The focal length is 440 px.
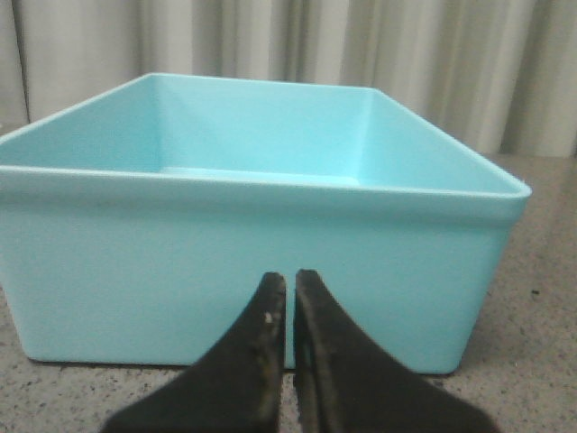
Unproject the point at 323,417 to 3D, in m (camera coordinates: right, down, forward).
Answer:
(0.004, 0.027, 0.055)

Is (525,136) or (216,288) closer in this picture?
(216,288)

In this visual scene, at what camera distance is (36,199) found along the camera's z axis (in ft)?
0.60

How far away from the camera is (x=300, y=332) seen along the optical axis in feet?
0.31

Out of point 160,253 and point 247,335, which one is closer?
point 247,335

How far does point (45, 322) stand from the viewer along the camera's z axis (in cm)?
20.8

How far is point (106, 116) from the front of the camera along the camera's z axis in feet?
1.06

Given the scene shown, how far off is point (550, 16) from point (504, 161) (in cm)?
21.5

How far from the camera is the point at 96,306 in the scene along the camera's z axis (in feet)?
0.67

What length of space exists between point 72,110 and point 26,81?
0.44 meters

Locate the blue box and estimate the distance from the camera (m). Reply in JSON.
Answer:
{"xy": [262, 262], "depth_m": 0.197}

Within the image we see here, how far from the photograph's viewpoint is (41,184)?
0.18 m

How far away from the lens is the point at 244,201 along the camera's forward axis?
0.603 ft

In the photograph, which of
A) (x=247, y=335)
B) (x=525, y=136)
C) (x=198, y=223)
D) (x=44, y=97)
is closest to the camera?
(x=247, y=335)

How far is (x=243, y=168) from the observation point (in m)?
0.50

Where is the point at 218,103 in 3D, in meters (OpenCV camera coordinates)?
(-0.075, -0.101, 0.471)

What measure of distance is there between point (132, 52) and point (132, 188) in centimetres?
50.5

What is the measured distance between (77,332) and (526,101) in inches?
27.14
